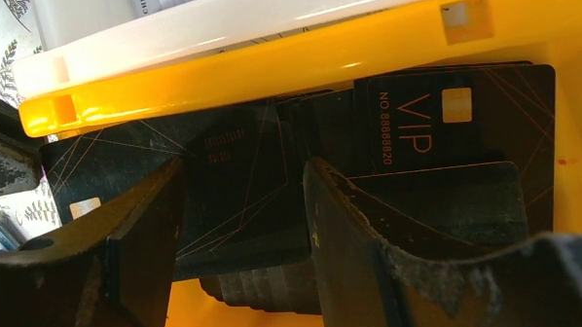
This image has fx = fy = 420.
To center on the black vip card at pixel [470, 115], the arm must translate right.
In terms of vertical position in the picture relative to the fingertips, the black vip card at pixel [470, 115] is further up.
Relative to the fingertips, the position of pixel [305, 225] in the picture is lower.
